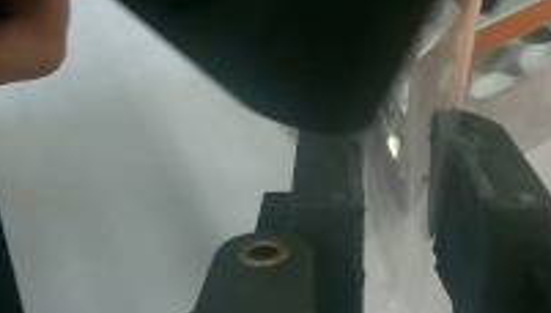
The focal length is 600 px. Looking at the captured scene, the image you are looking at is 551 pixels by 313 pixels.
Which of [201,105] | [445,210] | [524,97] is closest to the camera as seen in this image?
[445,210]

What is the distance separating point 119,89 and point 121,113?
0.056ft

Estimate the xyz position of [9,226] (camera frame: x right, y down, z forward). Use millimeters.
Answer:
(-102, 27, 245)

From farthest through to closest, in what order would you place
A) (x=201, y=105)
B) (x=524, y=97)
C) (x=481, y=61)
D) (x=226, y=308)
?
(x=201, y=105) > (x=524, y=97) > (x=481, y=61) > (x=226, y=308)

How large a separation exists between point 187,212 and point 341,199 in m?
0.160

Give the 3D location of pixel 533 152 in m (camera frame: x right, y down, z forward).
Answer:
(0.099, -0.002, 0.218)

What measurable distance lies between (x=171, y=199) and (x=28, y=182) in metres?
0.064

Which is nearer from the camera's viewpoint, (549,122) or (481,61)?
(481,61)

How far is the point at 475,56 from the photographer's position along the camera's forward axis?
0.168 metres

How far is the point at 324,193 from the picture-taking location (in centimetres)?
8.0

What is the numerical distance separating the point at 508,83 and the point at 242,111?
0.118m

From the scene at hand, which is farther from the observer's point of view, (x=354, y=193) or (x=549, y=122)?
(x=549, y=122)

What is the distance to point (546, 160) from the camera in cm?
21.5

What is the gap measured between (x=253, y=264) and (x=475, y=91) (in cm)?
13.4

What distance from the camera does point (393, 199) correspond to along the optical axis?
0.093 meters

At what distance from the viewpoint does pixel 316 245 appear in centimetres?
7.8

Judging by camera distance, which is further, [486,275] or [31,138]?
[31,138]

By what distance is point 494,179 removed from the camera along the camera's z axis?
8.1 cm

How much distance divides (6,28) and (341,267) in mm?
113

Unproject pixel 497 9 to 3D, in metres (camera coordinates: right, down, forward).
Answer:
(0.063, -0.042, 0.164)

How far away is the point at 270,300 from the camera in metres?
0.065

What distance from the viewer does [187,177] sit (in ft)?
0.801

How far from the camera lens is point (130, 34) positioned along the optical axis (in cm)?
31.0
